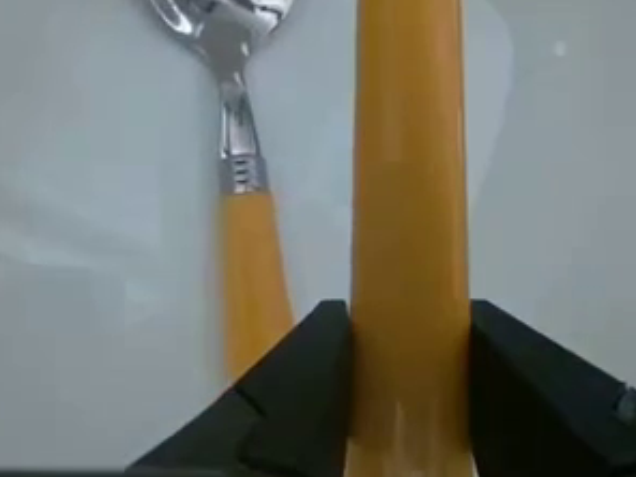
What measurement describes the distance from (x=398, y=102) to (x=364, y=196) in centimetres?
1.3

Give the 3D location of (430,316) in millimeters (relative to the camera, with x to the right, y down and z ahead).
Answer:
(15, 10, 91)

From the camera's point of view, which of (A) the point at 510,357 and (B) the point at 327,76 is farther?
(B) the point at 327,76

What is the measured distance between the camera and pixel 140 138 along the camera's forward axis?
6.63 inches

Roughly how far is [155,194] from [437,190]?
0.10 meters

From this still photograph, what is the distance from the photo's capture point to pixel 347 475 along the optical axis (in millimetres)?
94

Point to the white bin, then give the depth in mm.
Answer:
(611, 121), 163 mm

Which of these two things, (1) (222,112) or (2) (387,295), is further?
(1) (222,112)

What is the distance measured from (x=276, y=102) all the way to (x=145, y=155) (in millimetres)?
37

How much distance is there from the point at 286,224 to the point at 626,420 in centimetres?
12.0

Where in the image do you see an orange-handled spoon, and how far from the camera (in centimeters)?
[411, 183], 9.1 centimeters

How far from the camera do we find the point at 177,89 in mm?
172

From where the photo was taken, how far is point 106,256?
16.3 cm

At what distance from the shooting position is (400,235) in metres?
0.09

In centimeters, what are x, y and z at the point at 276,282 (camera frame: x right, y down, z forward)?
(-1.0, 1.1, 17.1)

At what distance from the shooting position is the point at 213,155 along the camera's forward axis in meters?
0.17

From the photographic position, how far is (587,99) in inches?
6.77

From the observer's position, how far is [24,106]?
15.9cm
